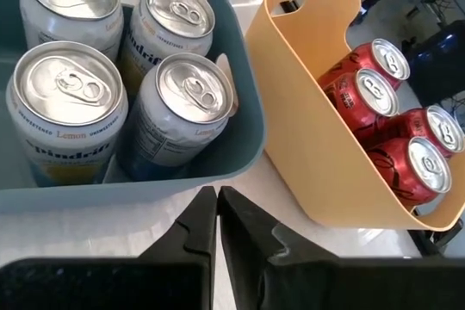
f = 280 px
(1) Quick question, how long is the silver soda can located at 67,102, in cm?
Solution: 8.4 cm
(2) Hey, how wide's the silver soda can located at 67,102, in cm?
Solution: 5.6 cm
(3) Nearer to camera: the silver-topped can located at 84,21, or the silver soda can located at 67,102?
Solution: The silver soda can
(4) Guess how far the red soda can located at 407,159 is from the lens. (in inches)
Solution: 9.8 in
